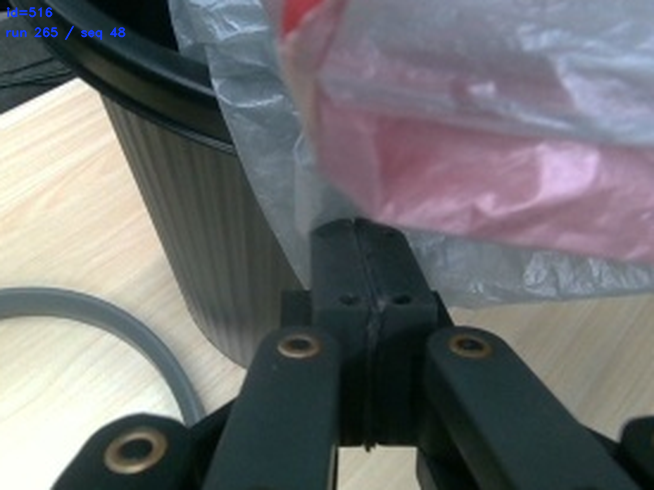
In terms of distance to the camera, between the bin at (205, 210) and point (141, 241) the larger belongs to point (141, 241).
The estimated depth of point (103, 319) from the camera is 0.34 m.
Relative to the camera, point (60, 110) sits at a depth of 0.44 m.
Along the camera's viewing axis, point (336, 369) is 0.07 m out.
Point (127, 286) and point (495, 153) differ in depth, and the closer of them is point (495, 153).
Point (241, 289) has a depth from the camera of 0.23 m.
